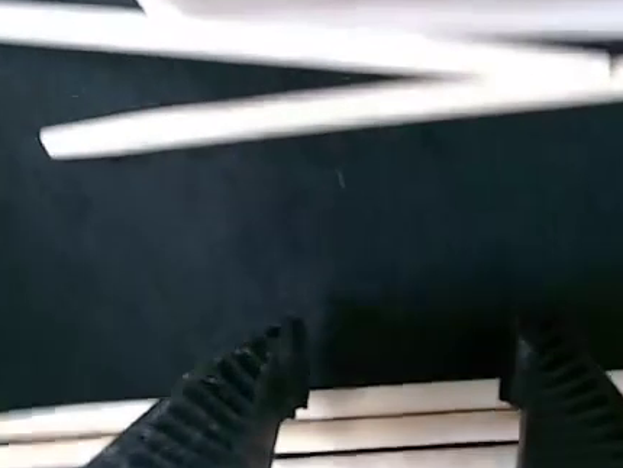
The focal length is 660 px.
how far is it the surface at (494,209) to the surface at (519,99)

Best guess: 2.1 centimetres.

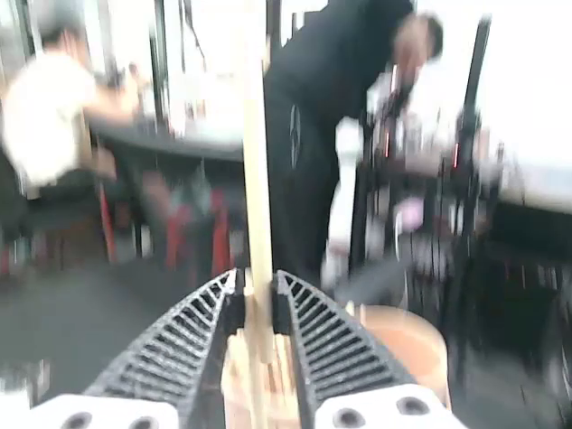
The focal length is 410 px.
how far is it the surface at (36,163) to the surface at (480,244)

Best guess: 168.0 centimetres.

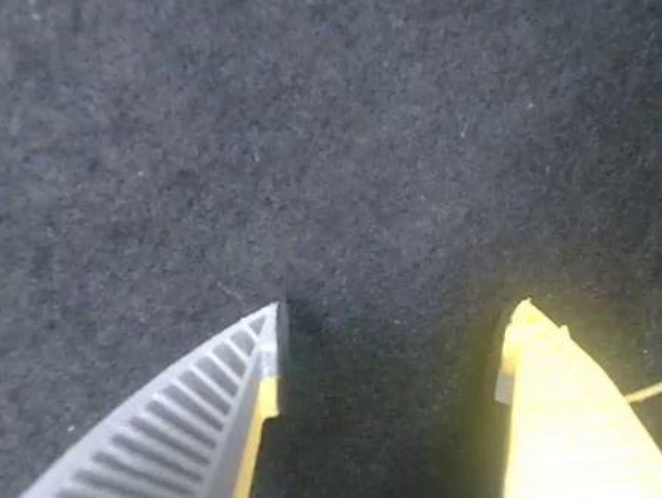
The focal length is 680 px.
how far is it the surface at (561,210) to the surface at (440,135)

Best guess: 2.7 centimetres.

